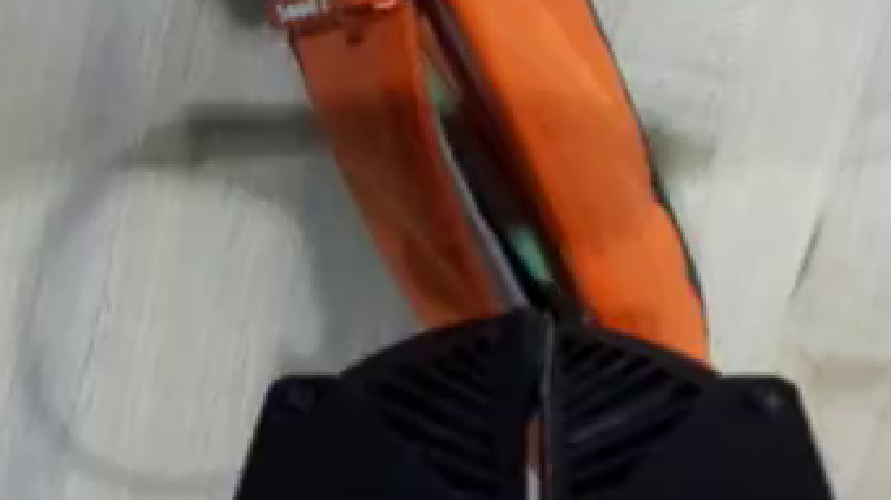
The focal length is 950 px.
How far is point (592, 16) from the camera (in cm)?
27.6
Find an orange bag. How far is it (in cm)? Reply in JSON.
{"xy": [465, 82], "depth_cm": 22.8}
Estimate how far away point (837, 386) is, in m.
0.35
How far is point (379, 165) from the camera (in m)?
0.24
